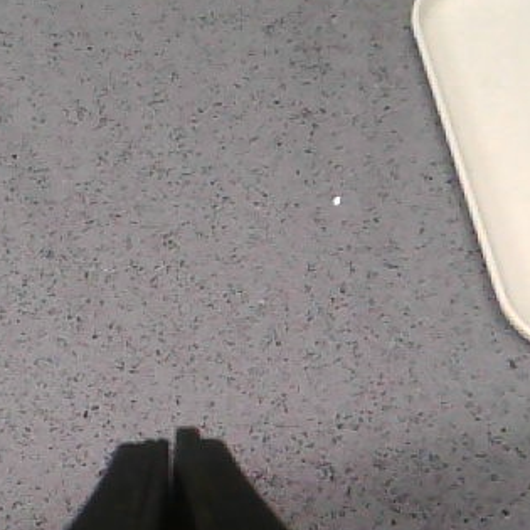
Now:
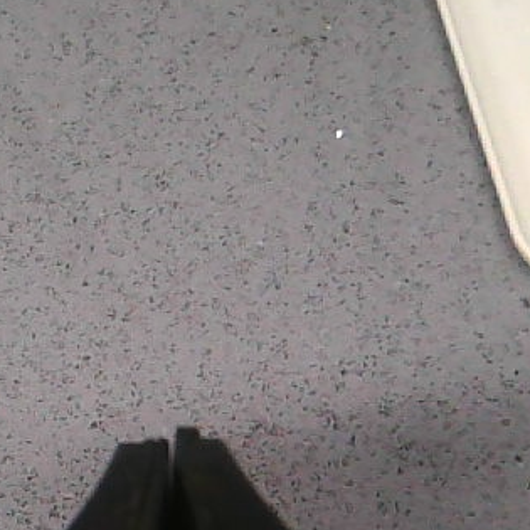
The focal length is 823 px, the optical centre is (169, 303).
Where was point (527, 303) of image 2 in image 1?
[513, 364]
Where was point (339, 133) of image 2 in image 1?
[336, 200]
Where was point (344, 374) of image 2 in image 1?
[340, 428]
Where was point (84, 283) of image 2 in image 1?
[94, 336]
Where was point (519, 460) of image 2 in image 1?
[505, 513]
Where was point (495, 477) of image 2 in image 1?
[483, 529]
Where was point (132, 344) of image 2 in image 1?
[139, 395]
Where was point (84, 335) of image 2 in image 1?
[94, 386]
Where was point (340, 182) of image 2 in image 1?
[338, 246]
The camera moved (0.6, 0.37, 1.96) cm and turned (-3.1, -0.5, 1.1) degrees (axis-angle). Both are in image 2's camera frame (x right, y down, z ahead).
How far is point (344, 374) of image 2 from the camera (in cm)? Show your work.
Match in image 1: (340, 428)
Lens distortion: small
Without the rotation = (340, 428) rotated by (3.1, 0.5, -1.1) degrees = (348, 380)
Shift in y = 380 − 374 = 6 px, too small to triangulate
Depth ≈ 32.6 cm
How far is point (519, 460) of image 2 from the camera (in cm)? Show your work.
Match in image 1: (505, 513)
Lens distortion: small
Without the rotation = (505, 513) rotated by (3.1, 0.5, -1.1) degrees = (513, 460)
Shift in x = 513 − 519 = -6 px, too small to triangulate
Depth ≈ 29.9 cm
